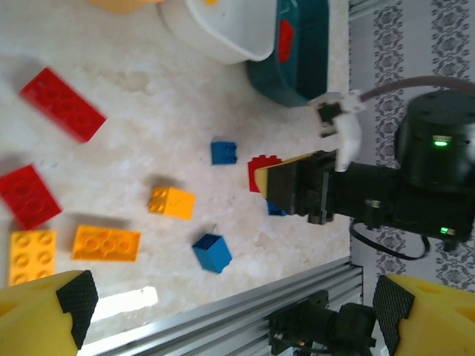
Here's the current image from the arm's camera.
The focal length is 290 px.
If the yellow brick at pixel (172, 202) is towed to the left on screen, is it being pulled toward the red lego at pixel (47, 92)?
A: no
B: yes

B

To check whether a tray fits between them, you run a ruler from the yellow brick at pixel (172, 202) toward the red lego at pixel (47, 92). Which way in the picture does it point, left or right?
A: right
B: left

B

If the items were numbered upward starting from the bottom of the picture, which of the yellow brick at pixel (172, 202) or the red lego at pixel (47, 92) gets the larger number?
A: the red lego
B: the yellow brick

A

With equal real widths, which would appear narrower in the image: the red lego at pixel (47, 92) or the blue lego at pixel (211, 251)?
A: the blue lego
B: the red lego

A

